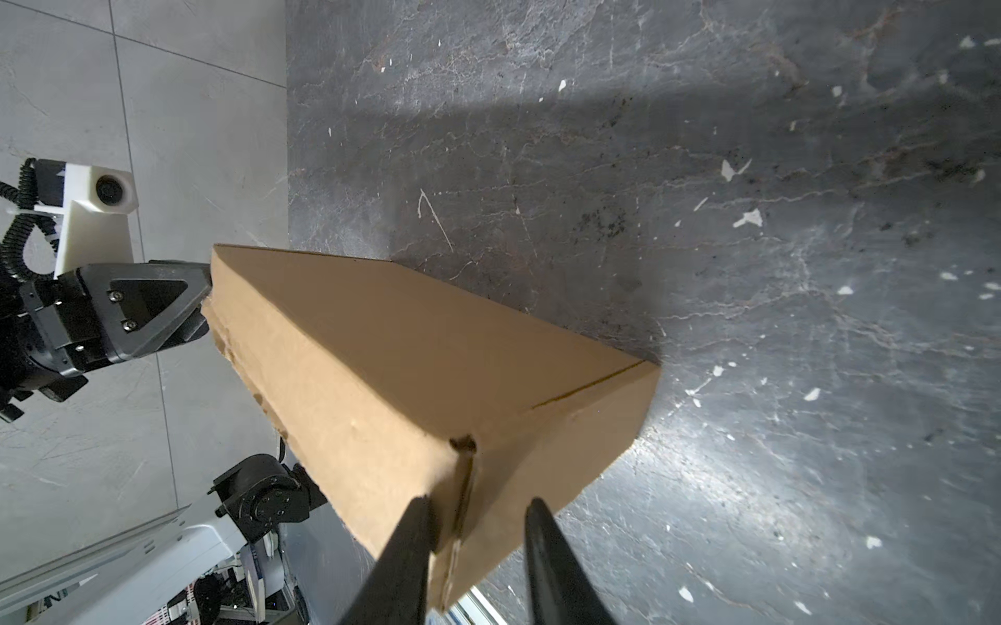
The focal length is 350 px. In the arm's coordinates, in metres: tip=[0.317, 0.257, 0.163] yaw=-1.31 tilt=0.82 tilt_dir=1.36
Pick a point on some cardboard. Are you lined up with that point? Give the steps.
Cardboard: pixel (418, 389)
Going straight down, the gripper lands at: (479, 510)
Error right in the picture ≈ -0.026 m
Error up in the picture ≈ 0.026 m
Picture right, in the arm's axes = (cos(yaw), sin(yaw)) = (cos(-1.31), sin(-1.31)) = (0.258, -0.966)
Picture up, in the arm's axes = (-sin(yaw), cos(yaw)) = (0.966, 0.258)
Move = error right · picture right + error up · picture up = -0.026 · (0.258, -0.966) + 0.026 · (0.966, 0.258) = (0.018, 0.032) m
Target = tip + move = (0.317, 0.257) + (0.018, 0.032) = (0.335, 0.289) m
Distance to move = √(0.018² + 0.032²) = 0.037 m
Lined up (within 0.02 m)? 0.037 ≥ 0.02, so no
